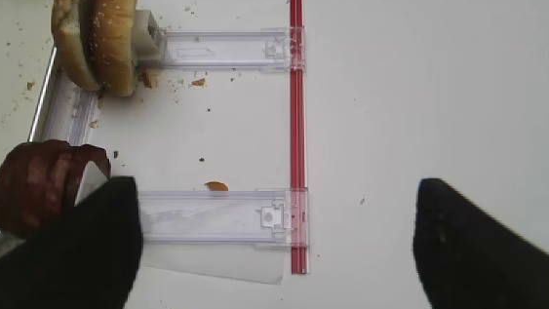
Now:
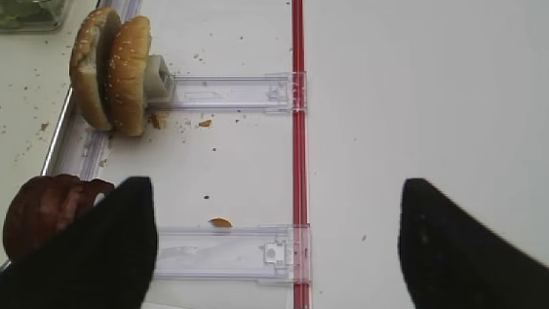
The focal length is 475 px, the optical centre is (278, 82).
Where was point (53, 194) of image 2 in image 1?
[41, 162]
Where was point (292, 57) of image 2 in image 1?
[289, 10]
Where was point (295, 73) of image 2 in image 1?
[293, 28]
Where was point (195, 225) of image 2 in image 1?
[190, 188]
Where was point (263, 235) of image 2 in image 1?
[260, 199]
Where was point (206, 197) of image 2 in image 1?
[201, 159]
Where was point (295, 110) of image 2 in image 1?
[293, 68]
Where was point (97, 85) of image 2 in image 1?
[81, 45]
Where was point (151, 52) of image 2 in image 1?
[138, 6]
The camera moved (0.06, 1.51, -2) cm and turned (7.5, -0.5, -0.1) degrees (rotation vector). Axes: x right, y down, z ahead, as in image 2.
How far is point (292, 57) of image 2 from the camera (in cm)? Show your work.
Same point in image 1: (289, 10)
Lens distortion: small
With the camera's turn undone = (289, 10) rotated by (-7.5, 0.5, 0.1) degrees = (293, 73)
Shift in y = 73 − 57 = 16 px
Pixels from centre = 73 − 82 = -9 px
Depth = (focal length × move down − pixels from centre × move ahead) ÷ shift = (475 × 1.51 − (-9) × (-2)) ÷ 16 = (717.25 − 18) ÷ 16 = 699.25 ÷ 16 = 43.7 cm
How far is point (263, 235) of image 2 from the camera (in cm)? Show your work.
Same point in image 1: (260, 199)
Lens distortion: small
With the camera's turn undone = (260, 199) rotated by (-7.5, 0.5, 0.1) degrees = (263, 267)
Shift in y = 267 − 235 = 32 px
Pixels from centre = 267 − 82 = 185 px
Depth = (focal length × move down − pixels from centre × move ahead) ÷ shift = (475 × 1.51 − 185 × (-2)) ÷ 32 = (717.25 − (-370)) ÷ 32 = 1087.25 ÷ 32 = 34.0 cm
